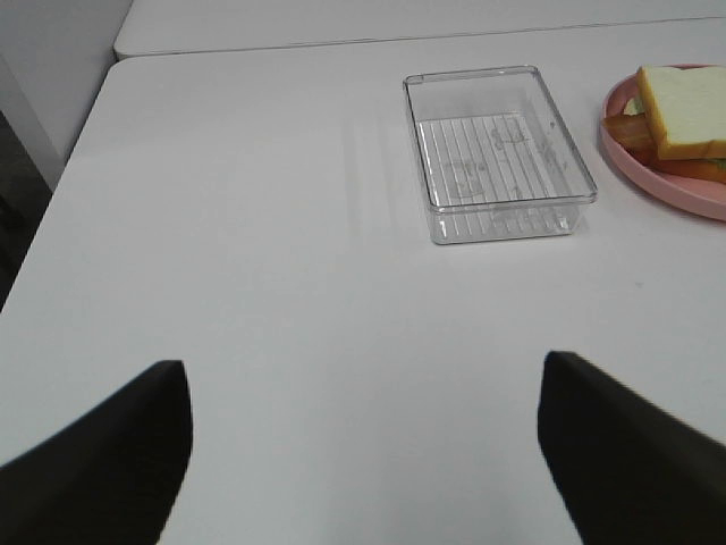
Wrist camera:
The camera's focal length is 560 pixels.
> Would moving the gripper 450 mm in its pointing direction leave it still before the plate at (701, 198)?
nope
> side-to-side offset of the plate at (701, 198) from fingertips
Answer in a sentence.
The arm's lateral step to align the jaws with the plate at (701, 198) is 283 mm right.
